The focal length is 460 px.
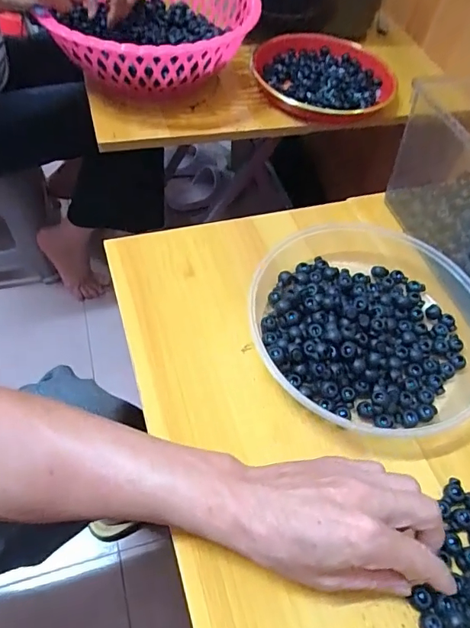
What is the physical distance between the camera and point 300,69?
2.379ft

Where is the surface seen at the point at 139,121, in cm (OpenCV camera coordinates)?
(-13.0, -26.1, 63.1)

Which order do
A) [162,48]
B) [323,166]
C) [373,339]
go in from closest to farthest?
1. [373,339]
2. [162,48]
3. [323,166]

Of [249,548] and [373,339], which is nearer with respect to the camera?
[249,548]

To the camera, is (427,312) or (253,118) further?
(253,118)

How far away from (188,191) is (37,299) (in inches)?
17.85

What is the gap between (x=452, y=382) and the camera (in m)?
0.434

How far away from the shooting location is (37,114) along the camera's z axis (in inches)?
29.28

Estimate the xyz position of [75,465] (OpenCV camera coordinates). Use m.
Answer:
(-0.103, 0.098, 0.299)

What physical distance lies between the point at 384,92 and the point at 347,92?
6.6 cm

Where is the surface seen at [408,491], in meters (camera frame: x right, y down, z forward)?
(0.114, 0.117, 0.305)

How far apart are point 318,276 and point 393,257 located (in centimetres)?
9.8

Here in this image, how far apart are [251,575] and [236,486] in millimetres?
77

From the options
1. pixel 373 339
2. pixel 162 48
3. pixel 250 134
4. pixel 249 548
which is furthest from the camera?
pixel 250 134

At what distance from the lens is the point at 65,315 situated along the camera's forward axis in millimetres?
1048

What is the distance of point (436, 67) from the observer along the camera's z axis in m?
0.850

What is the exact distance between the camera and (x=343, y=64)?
765mm

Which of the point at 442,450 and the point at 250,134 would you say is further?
the point at 250,134

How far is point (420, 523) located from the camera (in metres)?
0.296

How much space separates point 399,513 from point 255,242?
0.343 metres

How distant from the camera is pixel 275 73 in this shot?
2.360 ft

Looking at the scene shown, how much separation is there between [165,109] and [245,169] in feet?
1.445

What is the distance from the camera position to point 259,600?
32.1 centimetres
